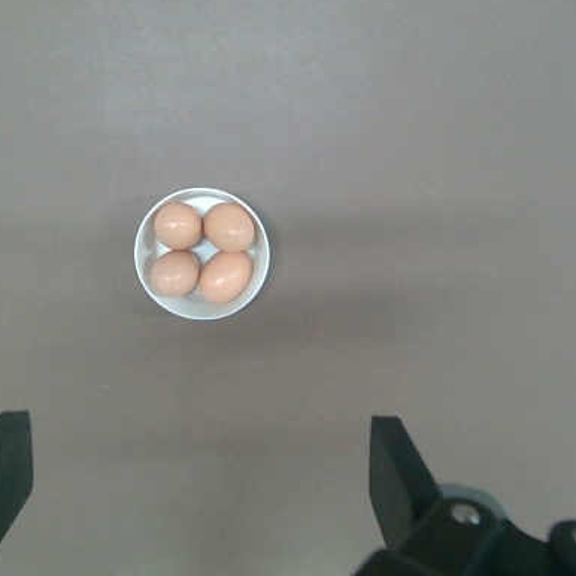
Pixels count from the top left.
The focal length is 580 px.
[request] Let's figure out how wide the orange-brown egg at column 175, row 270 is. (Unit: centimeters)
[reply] It's about 4.2 centimeters across.
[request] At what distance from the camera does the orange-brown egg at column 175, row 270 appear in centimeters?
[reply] Maybe 50.6 centimeters.
